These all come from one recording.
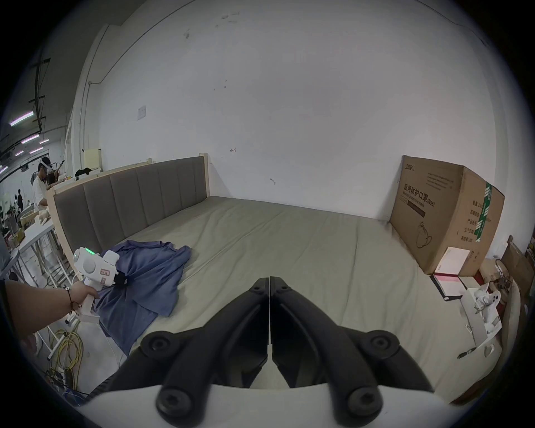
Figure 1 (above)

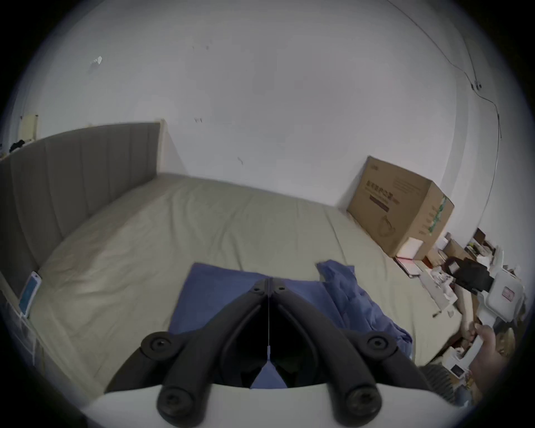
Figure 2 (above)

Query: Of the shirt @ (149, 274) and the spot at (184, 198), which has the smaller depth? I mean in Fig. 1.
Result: shirt @ (149, 274)
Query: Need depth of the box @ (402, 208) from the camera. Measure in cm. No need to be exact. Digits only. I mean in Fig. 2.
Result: 70
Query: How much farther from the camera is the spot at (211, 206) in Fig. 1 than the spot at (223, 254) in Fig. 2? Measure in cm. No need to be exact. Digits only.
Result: 64
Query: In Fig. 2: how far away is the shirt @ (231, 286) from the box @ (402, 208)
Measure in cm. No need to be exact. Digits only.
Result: 95
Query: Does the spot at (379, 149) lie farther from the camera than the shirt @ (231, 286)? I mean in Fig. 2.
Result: Yes.
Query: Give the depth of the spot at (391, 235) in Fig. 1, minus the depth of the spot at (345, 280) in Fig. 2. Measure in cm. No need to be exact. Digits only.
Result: 33
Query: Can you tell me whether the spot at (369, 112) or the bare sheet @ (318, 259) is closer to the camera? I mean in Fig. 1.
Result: bare sheet @ (318, 259)
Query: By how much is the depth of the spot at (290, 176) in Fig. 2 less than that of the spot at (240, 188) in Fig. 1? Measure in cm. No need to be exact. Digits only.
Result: 18
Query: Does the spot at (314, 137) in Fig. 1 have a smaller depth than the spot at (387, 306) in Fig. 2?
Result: No.
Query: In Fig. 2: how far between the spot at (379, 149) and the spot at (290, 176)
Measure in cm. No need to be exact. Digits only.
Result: 80
